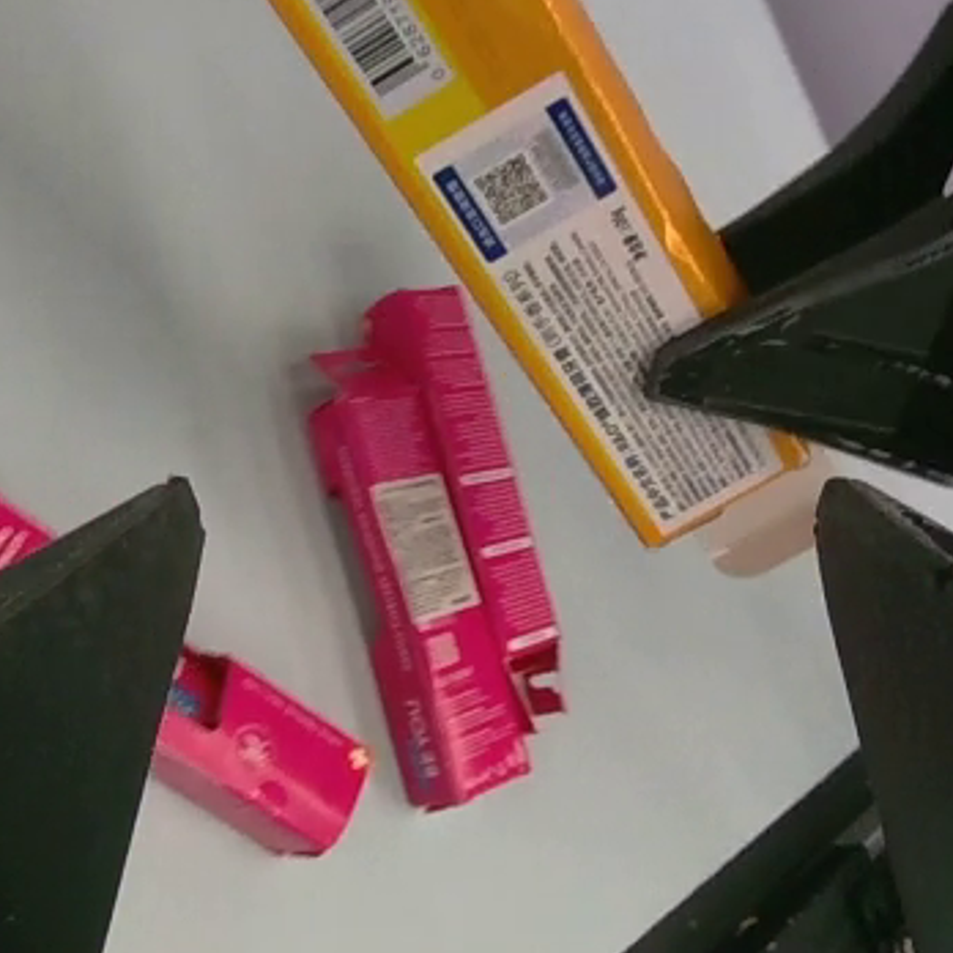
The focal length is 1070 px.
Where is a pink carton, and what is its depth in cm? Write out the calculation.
Location: (417, 329)
Endpoints: (406, 292), (533, 717)
Apparent size = sqrt((533 - 406)^2 + (717 - 292)^2) = 444 px
Real size: about 18.1 cm
Depth = focal length * real size / apparent size = 1070 * 18.1 / 444 = 43.6 cm
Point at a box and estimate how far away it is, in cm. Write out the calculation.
Location: (242, 748)
Endpoints: (215, 815), (292, 699)
Apparent size = sqrt((292 - 215)^2 + (815 - 699)^2) = 139 px
Real size: about 4.5 cm
Depth = focal length * real size / apparent size = 1070 * 4.5 / 139 = 34.6 cm
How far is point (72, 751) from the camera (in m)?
0.108
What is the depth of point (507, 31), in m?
0.212
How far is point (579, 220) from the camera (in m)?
0.233
